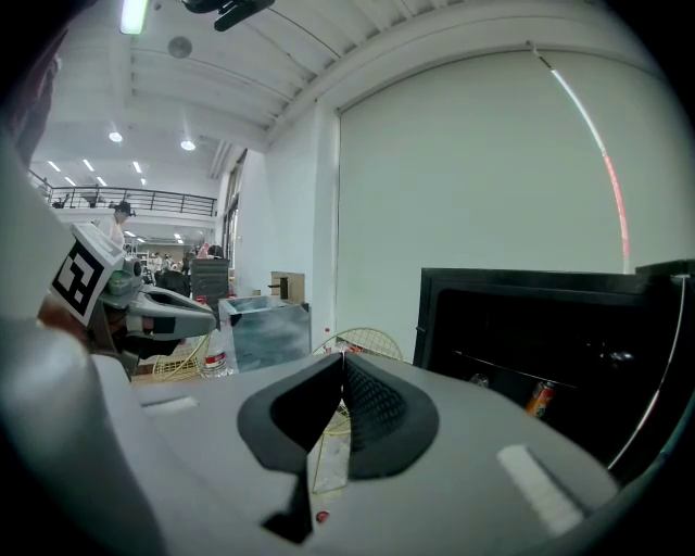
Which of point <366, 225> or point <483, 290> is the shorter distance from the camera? Point <483, 290>
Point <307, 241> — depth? Approximately 115.6 centimeters
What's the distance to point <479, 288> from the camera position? Approximately 19.3 centimeters
